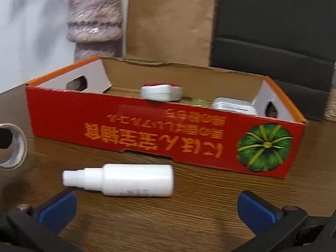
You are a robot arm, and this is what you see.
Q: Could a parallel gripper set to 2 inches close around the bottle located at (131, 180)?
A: Yes
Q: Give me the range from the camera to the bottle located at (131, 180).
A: 0.206 meters from the camera.
